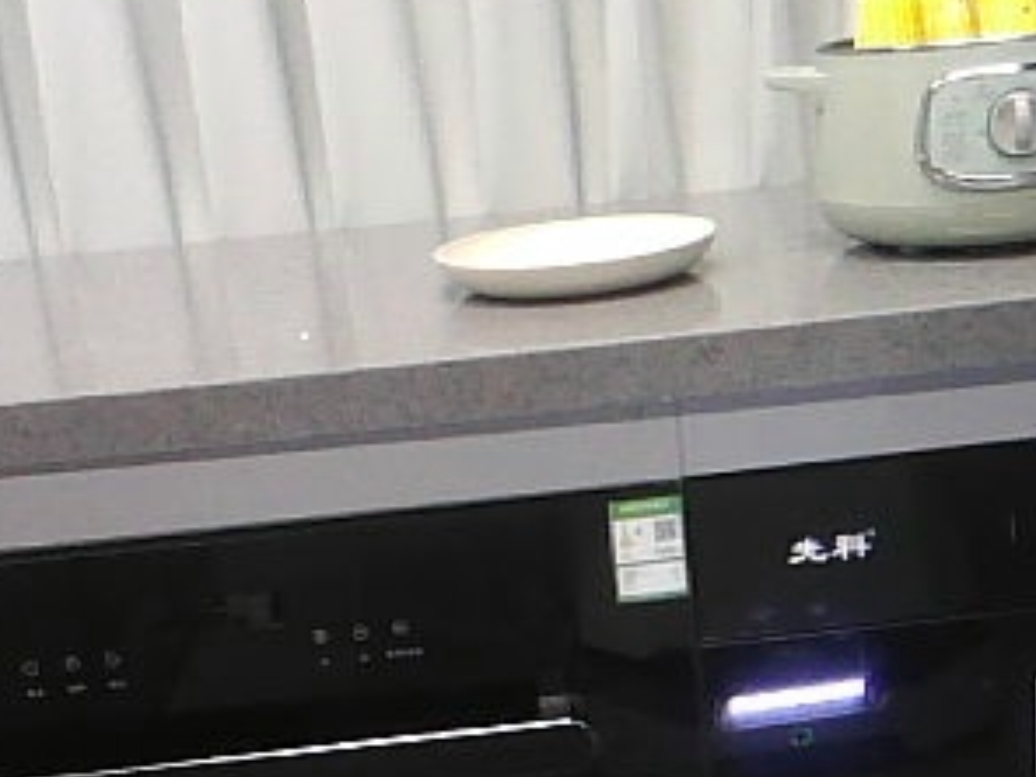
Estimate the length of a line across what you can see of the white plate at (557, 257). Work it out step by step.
True span ≈ 17.2 cm
Edges: (443, 267), (704, 246)
Span in the image = √((704 - 443)² + (267 - 246)²) = 262 px
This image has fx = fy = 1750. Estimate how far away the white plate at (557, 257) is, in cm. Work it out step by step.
Depth = focal length × true span / span in the image = 1750 × 17.2 / 262 = 114.9 cm
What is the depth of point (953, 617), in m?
1.079
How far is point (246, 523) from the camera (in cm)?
103.1
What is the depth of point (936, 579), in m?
1.070
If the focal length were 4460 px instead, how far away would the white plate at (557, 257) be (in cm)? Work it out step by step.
Depth = focal length × true span / span in the image = 4460 × 17.2 / 262 = 292.8 cm
